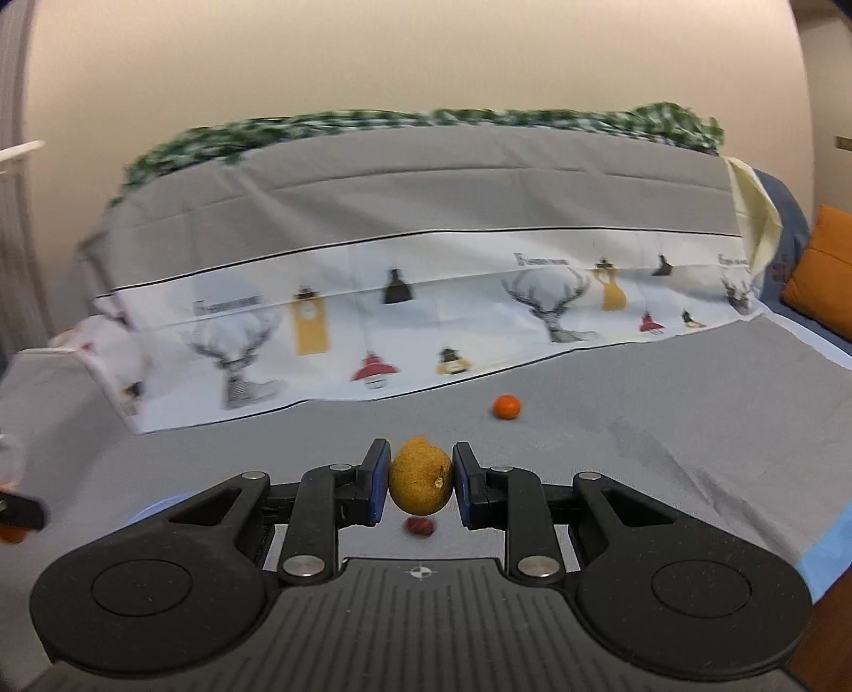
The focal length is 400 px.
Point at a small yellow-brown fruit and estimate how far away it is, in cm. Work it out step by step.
Pixel: (421, 469)
Opposite edges: (400, 508), (442, 450)
Size in the image = sqrt((442 - 400)**2 + (508 - 450)**2) = 72 px
Real size ~ 2.4 cm
Depth = focal length * real size / size in the image = 400 * 2.4 / 72 = 13.3 cm
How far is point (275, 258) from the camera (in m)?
0.670
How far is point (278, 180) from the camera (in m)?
0.642
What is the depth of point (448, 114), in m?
0.765
